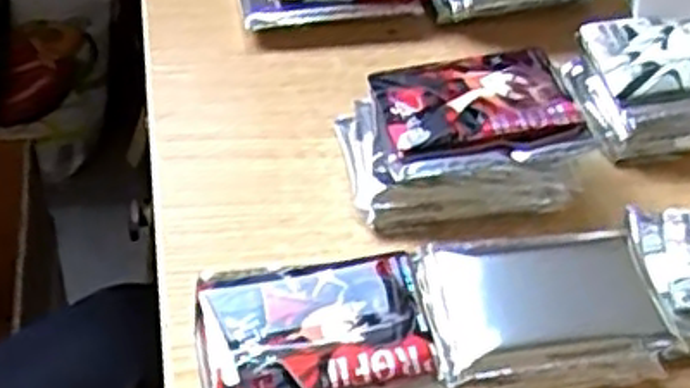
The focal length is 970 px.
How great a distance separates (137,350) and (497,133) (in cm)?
25.0

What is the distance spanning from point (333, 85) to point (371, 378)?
0.162 m

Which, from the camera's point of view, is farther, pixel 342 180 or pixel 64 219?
pixel 64 219

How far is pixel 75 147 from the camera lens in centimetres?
112.8

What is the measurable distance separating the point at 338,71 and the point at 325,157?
2.09 inches

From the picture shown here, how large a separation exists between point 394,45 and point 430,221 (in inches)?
4.18

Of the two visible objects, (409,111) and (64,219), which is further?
(64,219)

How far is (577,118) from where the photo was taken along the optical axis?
1.391 feet

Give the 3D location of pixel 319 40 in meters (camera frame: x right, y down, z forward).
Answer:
(-0.012, -0.075, 0.473)

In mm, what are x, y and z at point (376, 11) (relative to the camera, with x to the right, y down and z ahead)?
(16, -90, 480)

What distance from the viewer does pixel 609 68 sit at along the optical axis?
0.461 metres

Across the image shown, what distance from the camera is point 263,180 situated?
425 millimetres

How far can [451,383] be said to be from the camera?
363mm

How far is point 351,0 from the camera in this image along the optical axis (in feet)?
1.554

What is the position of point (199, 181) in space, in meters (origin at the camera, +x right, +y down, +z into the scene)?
(-0.063, -0.005, 0.420)

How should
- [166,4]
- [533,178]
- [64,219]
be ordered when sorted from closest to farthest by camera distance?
[533,178]
[166,4]
[64,219]

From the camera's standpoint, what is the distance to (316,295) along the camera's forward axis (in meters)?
0.372

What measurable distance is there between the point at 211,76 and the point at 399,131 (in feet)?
0.314

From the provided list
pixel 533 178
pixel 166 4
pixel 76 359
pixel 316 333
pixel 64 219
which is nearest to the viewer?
pixel 316 333

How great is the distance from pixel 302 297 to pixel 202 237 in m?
0.061

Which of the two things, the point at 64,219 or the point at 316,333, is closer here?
the point at 316,333

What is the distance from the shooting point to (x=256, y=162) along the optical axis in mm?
430

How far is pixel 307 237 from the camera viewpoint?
0.416 metres
